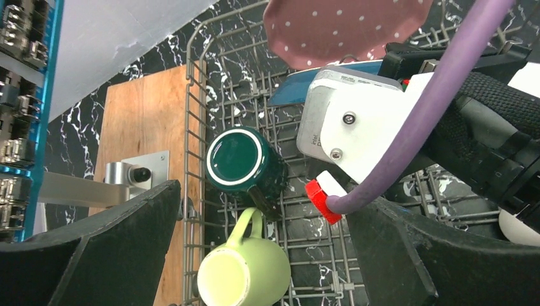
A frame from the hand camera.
Query: If the hand keeps moving straight where it points, how far until the fingertips are level with the dish rack located at column 231, row 90?
Result: About 30.3 cm, forward only.
Query: Want to know: the pale yellow-green mug located at column 244, row 269 or the dark green mug located at column 246, row 166, nearer the gripper tips?
Result: It would be the pale yellow-green mug.
Query: Is the dish rack located at column 231, row 90 positioned to the left or right of the gripper in this frame?
Result: Easy: left.
